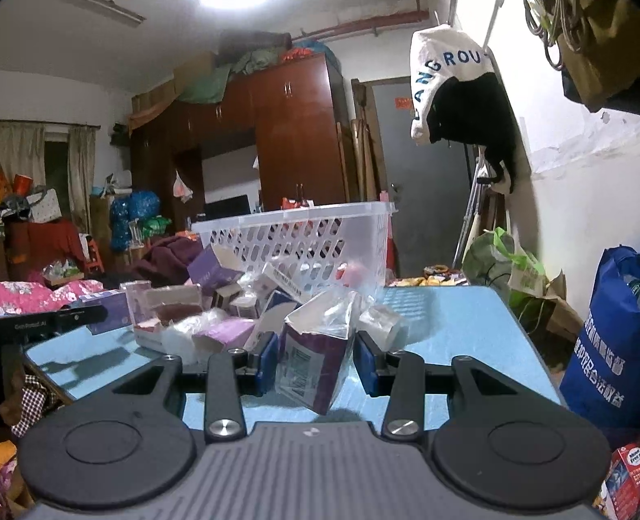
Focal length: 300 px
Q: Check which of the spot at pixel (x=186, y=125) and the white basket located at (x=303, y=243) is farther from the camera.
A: the spot at pixel (x=186, y=125)
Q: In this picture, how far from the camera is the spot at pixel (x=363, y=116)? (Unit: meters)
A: 2.81 meters
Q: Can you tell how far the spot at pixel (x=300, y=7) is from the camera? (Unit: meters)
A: 2.44 meters
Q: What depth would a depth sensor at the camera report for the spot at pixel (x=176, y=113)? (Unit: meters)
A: 2.90 meters
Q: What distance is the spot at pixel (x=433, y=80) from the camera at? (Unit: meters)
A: 1.04 meters
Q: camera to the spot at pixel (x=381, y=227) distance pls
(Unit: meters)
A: 0.39 meters
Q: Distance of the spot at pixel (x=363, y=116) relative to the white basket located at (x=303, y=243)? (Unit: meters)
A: 2.87 meters
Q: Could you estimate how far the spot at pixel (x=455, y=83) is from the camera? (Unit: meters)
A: 1.06 meters
